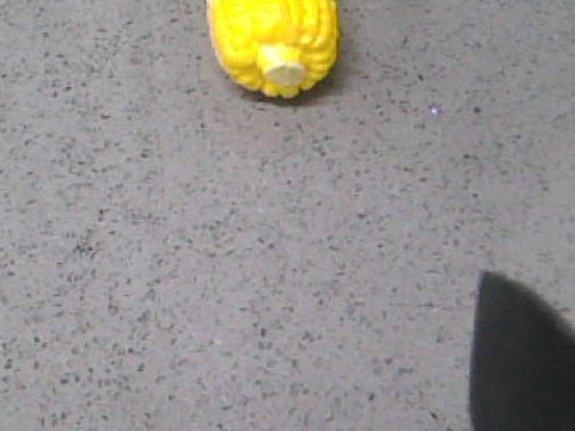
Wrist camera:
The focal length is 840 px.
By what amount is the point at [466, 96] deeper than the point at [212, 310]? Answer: 0.058 m
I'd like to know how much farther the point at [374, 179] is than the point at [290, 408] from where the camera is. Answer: 0.048 m
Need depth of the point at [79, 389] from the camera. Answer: 0.277 m
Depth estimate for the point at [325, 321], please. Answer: 0.297 m
